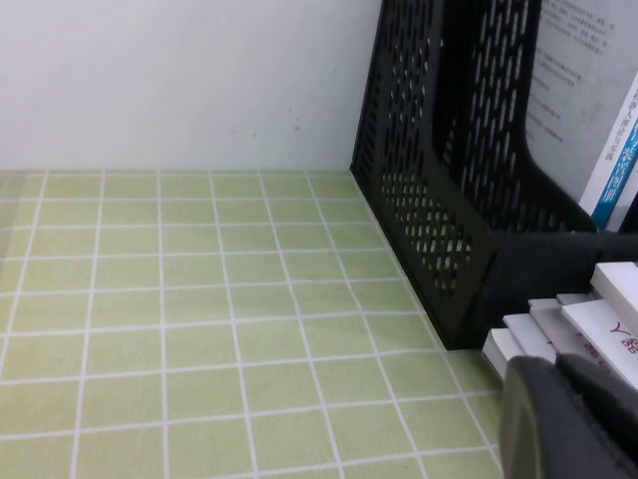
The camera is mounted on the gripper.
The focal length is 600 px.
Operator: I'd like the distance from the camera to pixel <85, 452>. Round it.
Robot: 33 cm.
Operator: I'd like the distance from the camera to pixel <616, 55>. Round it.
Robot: 40 cm.
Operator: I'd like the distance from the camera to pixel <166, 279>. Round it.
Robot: 46 cm.
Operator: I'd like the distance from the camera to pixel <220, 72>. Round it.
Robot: 55 cm.
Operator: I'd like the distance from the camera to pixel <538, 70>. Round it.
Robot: 47 cm.
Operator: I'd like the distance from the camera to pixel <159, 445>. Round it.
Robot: 34 cm.
